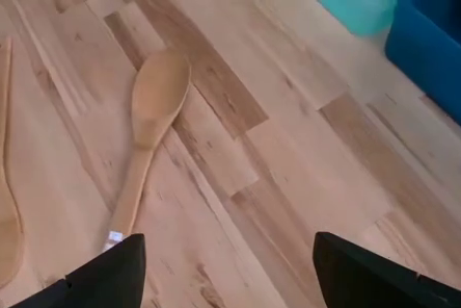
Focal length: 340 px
Q: If the gripper moves 10 centimetres in the direction it points, is it still short of the spoon at x=145, y=135, or not?
A: Yep
Q: The spoon at x=145, y=135: left or right of the hand? Reply in plain English.
A: Should be left.
